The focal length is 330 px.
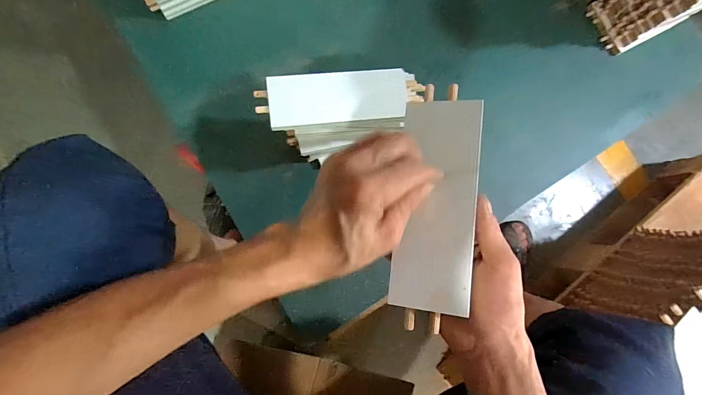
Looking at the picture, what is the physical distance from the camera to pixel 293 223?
25.7 cm

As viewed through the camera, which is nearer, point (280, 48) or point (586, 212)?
point (280, 48)

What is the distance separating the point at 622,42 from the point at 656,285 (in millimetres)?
542

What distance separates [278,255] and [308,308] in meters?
0.389

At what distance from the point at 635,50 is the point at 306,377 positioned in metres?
0.943

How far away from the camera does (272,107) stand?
415 mm

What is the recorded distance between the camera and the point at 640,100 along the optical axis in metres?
0.772

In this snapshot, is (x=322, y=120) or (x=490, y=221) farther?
(x=322, y=120)

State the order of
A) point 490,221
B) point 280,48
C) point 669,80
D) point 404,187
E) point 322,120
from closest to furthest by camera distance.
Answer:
1. point 404,187
2. point 490,221
3. point 322,120
4. point 280,48
5. point 669,80

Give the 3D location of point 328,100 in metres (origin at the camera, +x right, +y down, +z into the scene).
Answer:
(-0.028, -0.126, 0.435)

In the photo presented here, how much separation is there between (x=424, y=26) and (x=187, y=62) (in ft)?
1.662

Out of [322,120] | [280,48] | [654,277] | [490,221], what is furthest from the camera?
[280,48]

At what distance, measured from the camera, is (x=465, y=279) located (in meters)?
0.264

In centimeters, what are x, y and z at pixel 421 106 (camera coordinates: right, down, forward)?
(6.0, -7.8, 28.7)

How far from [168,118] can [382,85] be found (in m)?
0.408

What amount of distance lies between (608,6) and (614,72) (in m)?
0.142

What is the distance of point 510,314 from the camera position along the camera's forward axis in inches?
9.89

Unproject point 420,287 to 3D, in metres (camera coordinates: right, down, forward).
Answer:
(0.057, 0.074, 0.277)

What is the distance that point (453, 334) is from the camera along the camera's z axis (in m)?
0.269

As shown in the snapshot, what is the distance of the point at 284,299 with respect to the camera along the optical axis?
58.7 cm

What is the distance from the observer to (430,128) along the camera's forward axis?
285mm

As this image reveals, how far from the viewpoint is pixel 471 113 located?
10.62 inches

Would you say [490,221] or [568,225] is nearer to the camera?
[490,221]
